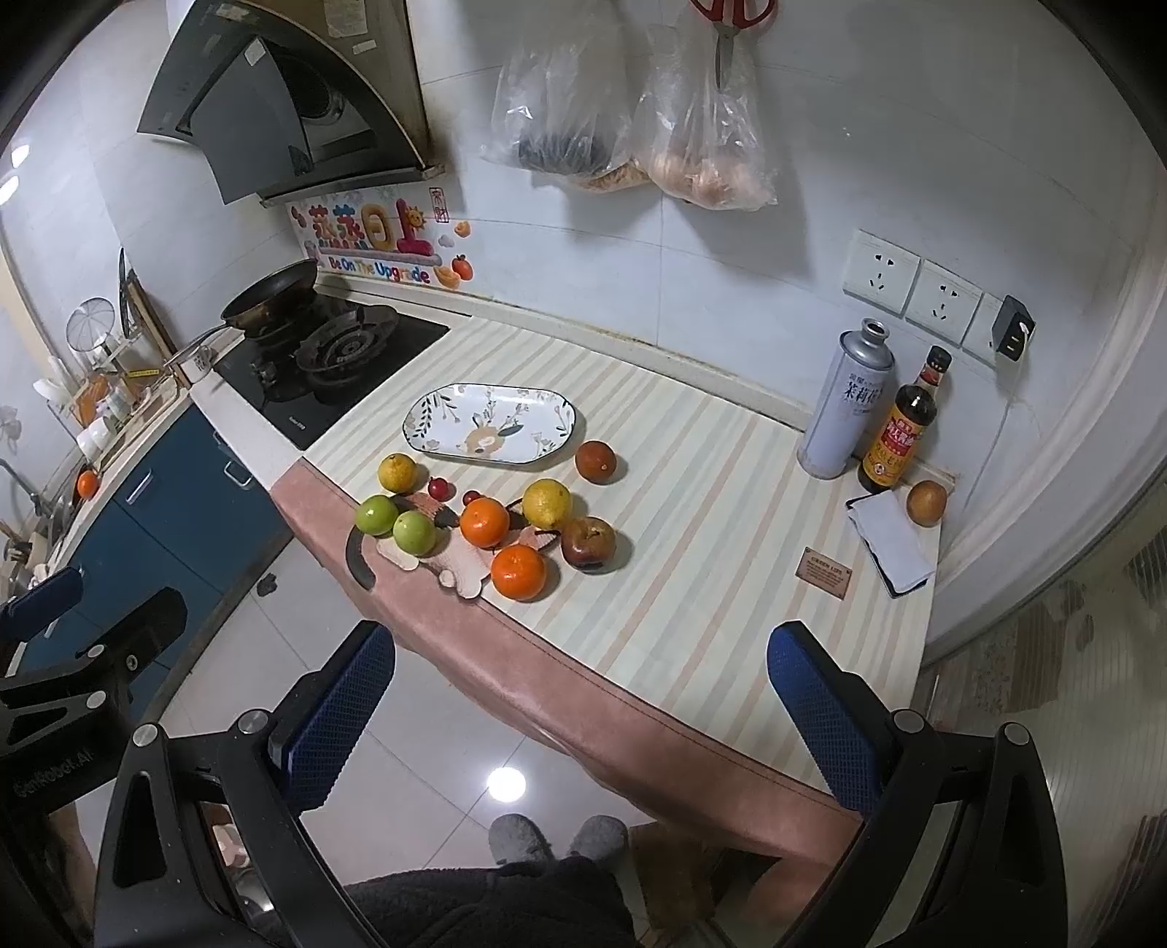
Splitting the image with a vertical line between the brown-red fruit at (x=595, y=461) and the round fruit at (x=926, y=502), is the brown-red fruit at (x=595, y=461) in the right or left part?
[A] right
[B] left
B
The arm nudges the dark red apple directly toward the sauce bottle at (x=897, y=431). In which image direction does the dark red apple move, left or right?
[A] right
[B] left
A
If the dark red apple were moved halfway toward the sauce bottle at (x=897, y=431), would it then be left of the sauce bottle at (x=897, y=431) in the camera's view?
[A] no
[B] yes
B
